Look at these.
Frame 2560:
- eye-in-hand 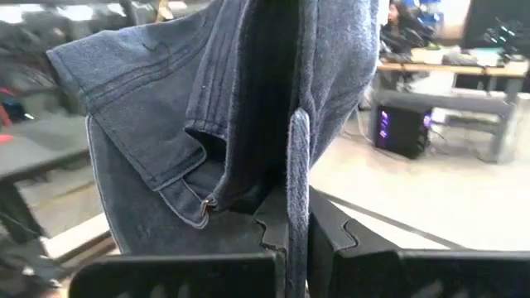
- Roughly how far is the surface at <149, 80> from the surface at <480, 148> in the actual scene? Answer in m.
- Around 3.38 m.
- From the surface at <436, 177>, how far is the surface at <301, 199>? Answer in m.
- 2.74 m or so.
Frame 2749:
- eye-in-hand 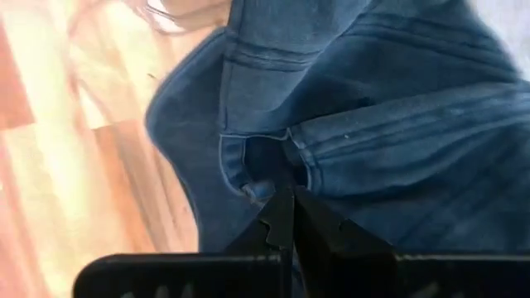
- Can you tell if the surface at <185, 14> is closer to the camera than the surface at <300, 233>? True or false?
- false
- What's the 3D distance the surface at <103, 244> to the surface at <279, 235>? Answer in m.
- It's about 0.26 m.
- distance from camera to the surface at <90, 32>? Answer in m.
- Looks like 0.25 m.
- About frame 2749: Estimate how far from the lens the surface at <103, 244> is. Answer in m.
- About 0.25 m.
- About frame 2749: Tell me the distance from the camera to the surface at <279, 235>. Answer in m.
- Depth: 0.06 m.
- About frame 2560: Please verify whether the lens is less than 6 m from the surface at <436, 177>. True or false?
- true
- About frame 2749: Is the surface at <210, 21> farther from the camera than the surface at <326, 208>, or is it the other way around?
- That would be the surface at <210, 21>.
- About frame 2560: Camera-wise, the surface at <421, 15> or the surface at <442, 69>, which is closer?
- That would be the surface at <442, 69>.
